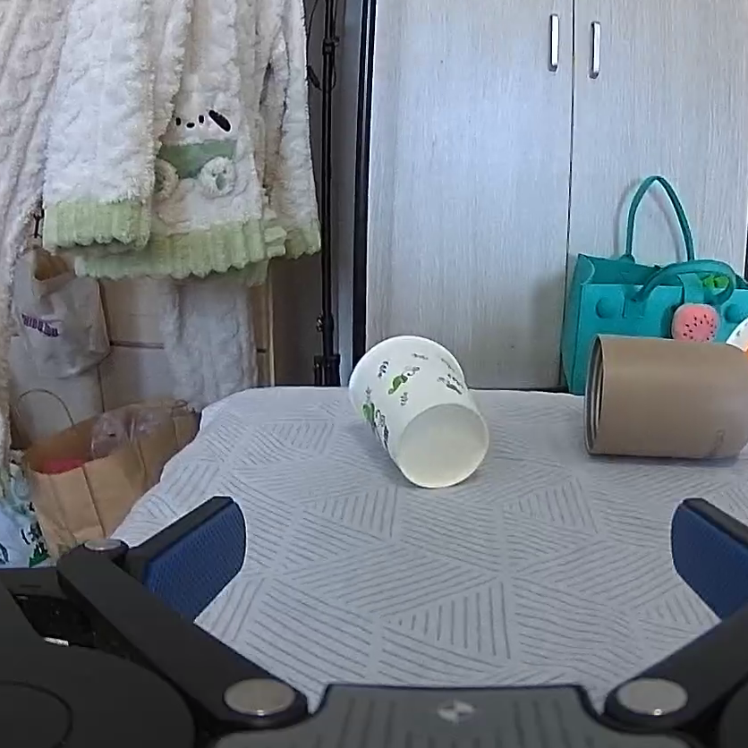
Moving the teal bag at x=614, y=297 over to the white cup at x=410, y=390 requires a horizontal shift in the frame to the left.
Left/right direction to push the white cup at x=410, y=390 to the grey patterned cloth at x=534, y=572: right.
toward the grey patterned cloth at x=534, y=572, the camera-relative depth direction for the teal bag at x=614, y=297: closer
Vertical direction of the white cup at x=410, y=390 from the grey patterned cloth at x=534, y=572 in the frame: up
Vertical direction in the photo, the teal bag at x=614, y=297 to the grey patterned cloth at x=534, y=572: down.
